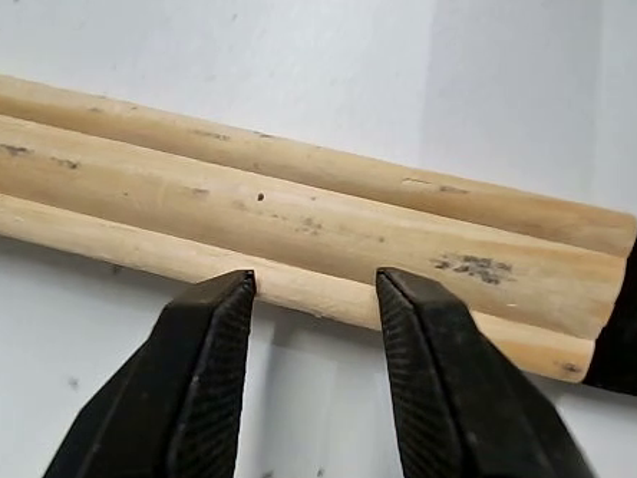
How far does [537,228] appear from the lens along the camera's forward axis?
0.10m

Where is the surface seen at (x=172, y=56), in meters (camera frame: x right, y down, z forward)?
(-0.043, -0.054, 0.130)

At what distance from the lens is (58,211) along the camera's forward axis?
0.11m

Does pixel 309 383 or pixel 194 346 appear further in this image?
pixel 309 383

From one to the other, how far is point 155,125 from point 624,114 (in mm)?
124

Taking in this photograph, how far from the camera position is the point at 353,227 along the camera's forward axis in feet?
0.33

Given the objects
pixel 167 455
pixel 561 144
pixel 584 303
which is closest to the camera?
pixel 167 455

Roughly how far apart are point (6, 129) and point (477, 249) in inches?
4.67

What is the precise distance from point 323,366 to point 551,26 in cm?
11.2

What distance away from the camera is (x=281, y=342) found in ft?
0.38

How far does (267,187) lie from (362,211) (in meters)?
0.02

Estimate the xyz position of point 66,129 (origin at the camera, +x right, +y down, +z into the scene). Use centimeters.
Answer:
(-6.5, -2.8, 11.0)

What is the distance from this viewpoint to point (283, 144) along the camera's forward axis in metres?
0.11

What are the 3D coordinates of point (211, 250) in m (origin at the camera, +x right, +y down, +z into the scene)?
(-0.026, 0.003, 0.103)

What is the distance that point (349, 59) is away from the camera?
0.13 m

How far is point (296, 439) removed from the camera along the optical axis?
111mm

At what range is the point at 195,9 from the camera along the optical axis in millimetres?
130

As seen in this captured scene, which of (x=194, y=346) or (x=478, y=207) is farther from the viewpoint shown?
(x=478, y=207)

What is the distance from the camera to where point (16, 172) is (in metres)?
0.11

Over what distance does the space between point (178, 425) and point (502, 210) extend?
84 millimetres

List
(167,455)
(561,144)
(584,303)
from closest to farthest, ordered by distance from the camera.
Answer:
(167,455)
(584,303)
(561,144)

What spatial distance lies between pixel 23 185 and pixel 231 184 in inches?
2.08

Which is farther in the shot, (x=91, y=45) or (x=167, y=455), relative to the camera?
(x=91, y=45)
